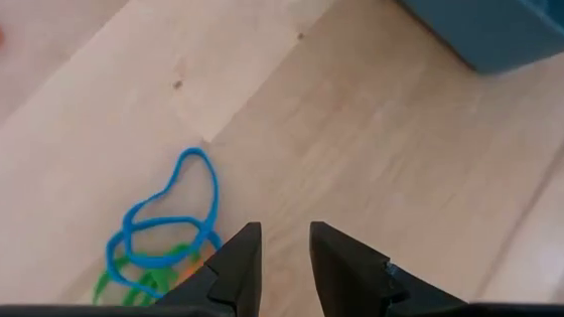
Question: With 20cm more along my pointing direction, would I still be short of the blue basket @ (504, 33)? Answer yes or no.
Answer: no

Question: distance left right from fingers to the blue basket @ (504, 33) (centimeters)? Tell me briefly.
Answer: About 13.2cm right.

